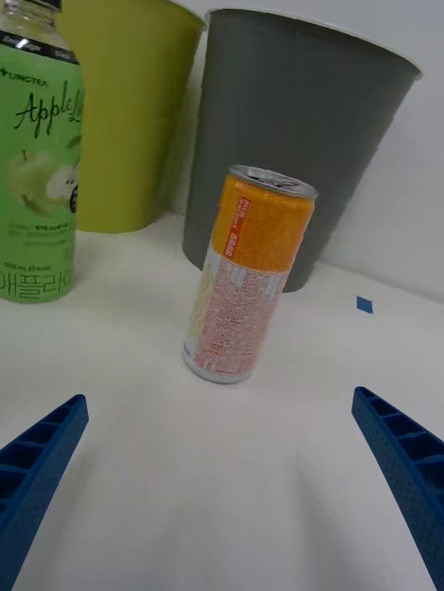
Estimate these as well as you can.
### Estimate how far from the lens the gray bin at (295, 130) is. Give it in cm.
Looks like 29.6 cm.

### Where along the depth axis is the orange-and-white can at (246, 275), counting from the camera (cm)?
I'd say 20.2 cm.

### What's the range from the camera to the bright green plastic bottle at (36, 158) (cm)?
21.9 cm or so.

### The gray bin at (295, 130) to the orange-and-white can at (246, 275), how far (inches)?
6.4 in or so.

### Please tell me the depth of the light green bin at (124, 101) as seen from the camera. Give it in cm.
I'd say 34.2 cm.

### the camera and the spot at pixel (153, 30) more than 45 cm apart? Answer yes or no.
no

